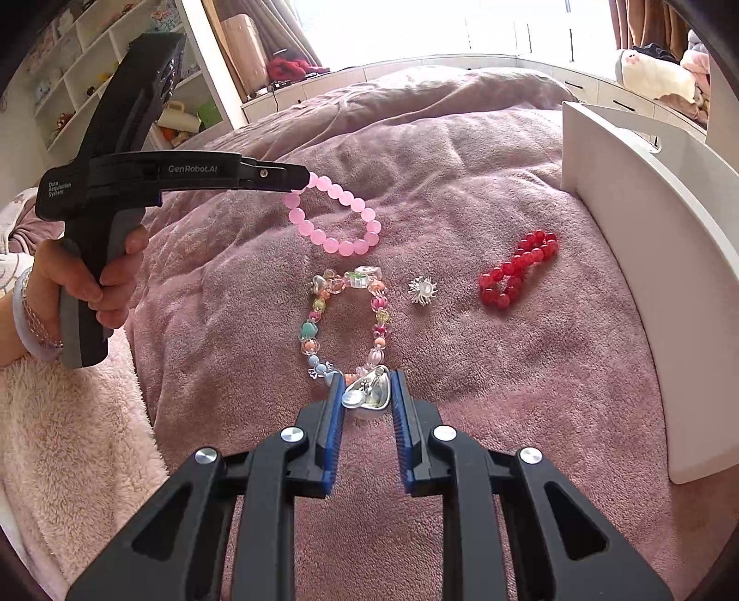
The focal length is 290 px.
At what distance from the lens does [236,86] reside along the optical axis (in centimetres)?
112.2

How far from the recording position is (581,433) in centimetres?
10.3

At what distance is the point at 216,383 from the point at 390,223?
7.47 inches

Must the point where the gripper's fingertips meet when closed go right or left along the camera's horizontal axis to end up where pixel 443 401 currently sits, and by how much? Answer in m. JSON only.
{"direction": "right", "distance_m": 0.038}

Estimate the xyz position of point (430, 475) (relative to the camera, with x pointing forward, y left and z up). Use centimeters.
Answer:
(6.4, -1.6, -4.4)

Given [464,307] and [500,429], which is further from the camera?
[464,307]

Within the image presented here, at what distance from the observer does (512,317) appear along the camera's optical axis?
161 mm

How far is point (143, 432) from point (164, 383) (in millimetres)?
49

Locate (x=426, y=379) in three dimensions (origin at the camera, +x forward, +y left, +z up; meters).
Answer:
(0.153, -0.032, -0.040)

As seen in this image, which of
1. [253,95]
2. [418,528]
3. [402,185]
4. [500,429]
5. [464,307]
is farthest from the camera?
[253,95]

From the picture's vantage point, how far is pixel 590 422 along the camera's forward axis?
0.342 ft

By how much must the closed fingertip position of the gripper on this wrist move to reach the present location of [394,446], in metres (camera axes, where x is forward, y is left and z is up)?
(0.003, -0.012, -0.034)

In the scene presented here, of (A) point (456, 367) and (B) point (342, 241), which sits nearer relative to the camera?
(A) point (456, 367)

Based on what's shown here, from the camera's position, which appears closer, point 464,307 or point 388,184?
point 464,307

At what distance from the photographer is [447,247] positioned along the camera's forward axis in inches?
8.16

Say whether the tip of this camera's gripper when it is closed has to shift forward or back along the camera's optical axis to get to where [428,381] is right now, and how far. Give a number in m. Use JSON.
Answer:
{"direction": "forward", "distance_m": 0.023}

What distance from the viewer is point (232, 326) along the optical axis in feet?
0.654

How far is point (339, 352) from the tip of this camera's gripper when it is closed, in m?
0.051

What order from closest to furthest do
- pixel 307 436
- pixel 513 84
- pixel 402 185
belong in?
1. pixel 307 436
2. pixel 402 185
3. pixel 513 84

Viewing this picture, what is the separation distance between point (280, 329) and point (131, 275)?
11.3cm

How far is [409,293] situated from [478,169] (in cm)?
18.4

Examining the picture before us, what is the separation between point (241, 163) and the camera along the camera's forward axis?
0.420 ft

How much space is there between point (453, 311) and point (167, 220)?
1.586 feet

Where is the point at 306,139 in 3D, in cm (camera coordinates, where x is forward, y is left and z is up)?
(37.9, 9.8, 26.2)

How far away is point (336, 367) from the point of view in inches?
6.66

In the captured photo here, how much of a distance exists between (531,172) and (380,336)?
0.248m

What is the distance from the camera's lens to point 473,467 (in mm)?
61
